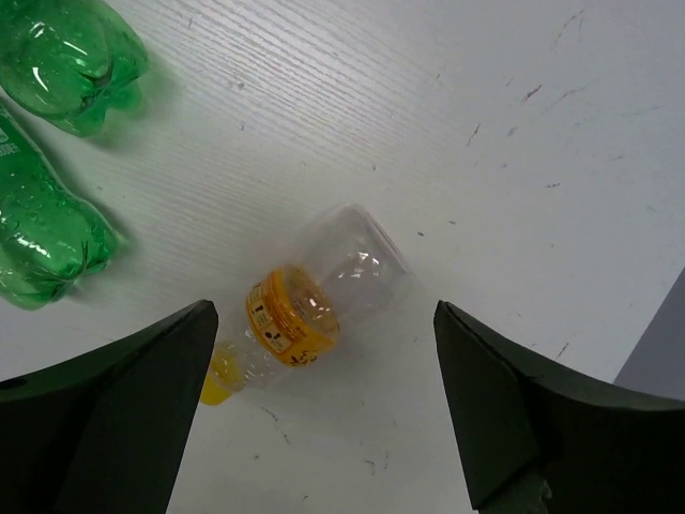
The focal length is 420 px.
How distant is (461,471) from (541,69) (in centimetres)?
28.9

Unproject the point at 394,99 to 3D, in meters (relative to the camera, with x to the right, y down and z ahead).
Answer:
(0.031, -0.097, 0.248)

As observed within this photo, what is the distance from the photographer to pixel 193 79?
234mm

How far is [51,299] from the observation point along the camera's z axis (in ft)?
0.702

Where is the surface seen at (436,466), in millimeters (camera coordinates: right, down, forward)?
(71, 155, 318)

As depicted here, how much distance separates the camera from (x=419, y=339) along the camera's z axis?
289 mm

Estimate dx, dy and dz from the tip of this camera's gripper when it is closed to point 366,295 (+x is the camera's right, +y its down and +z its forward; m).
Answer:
(0.022, 0.004, 0.128)

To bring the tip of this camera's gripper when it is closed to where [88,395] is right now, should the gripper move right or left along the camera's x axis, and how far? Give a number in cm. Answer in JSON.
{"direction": "left", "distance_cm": 3.9}

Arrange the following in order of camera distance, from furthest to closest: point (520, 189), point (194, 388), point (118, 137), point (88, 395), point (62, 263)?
point (520, 189) > point (118, 137) > point (62, 263) > point (194, 388) > point (88, 395)

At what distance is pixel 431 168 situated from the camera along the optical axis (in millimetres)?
260

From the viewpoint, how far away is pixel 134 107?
22.0 centimetres

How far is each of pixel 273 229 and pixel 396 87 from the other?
11.2 centimetres

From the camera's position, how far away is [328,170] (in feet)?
0.835

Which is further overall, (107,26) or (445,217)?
(445,217)

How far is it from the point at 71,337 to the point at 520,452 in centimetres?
27.7

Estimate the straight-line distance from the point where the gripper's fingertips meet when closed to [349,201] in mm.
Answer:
124

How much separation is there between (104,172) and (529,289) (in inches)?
11.05

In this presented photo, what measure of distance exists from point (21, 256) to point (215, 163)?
10.8cm

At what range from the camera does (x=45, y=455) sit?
64 millimetres

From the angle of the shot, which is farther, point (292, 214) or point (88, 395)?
point (292, 214)

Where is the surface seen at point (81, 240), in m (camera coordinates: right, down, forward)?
(-0.132, -0.012, 0.210)

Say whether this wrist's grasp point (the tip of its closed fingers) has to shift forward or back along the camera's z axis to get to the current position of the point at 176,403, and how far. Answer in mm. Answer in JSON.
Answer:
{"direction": "back", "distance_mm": 36}

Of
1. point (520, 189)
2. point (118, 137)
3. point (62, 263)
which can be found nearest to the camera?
point (62, 263)

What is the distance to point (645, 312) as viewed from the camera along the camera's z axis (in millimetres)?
302

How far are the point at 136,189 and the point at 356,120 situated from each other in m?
0.136

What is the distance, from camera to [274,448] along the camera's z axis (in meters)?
0.299
